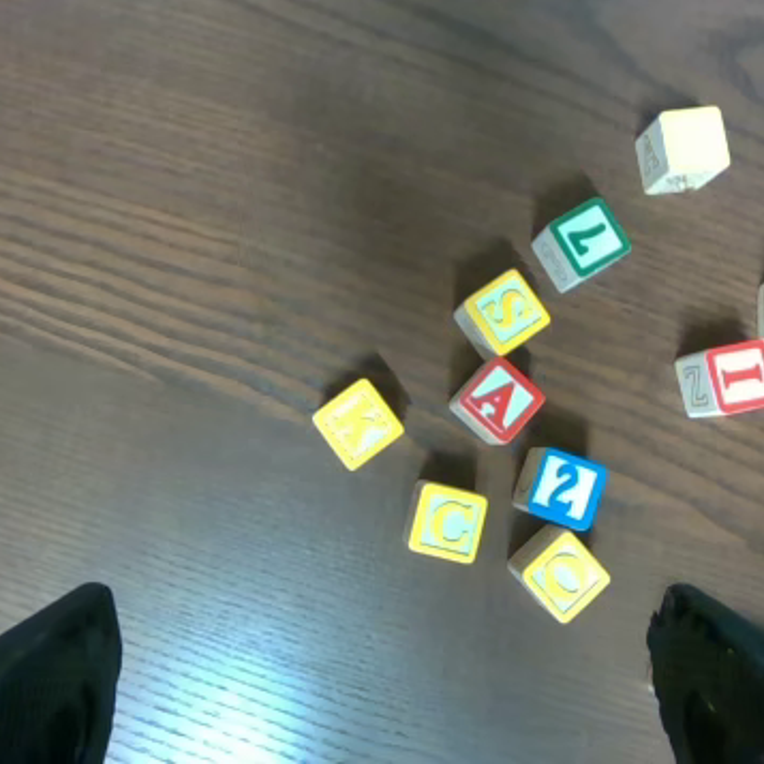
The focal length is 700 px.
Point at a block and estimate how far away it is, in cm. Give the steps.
Pixel: (681, 144)
Opposite edges: (675, 109), (689, 189)
Size in pixels = √((689 - 675)² + (189 - 109)²) = 81 px
Physical size ≈ 3.8 cm
Depth = focal length × physical size / size in pixels = 700 × 3.8 / 81 = 32.8 cm
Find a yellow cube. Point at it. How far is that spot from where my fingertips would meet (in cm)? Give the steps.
Where the fingertips would meet: at (372, 625), depth ≈ 9.5 cm
Yellow cube: at (358, 422), depth ≈ 30.5 cm
Ahead = object depth - fingertip depth = 30.5 - 9.5 = 21.0 cm
Right of the fingertips ≈ -0.8 cm
Down from the fingertips ≈ -1.5 cm
Distance = √(ahead² + right² + down²) = √(21.0² + (-0.8)² + (-1.5)²) = 21.1 cm
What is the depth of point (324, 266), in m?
0.34
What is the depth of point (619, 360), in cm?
34.5
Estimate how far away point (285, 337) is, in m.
0.34
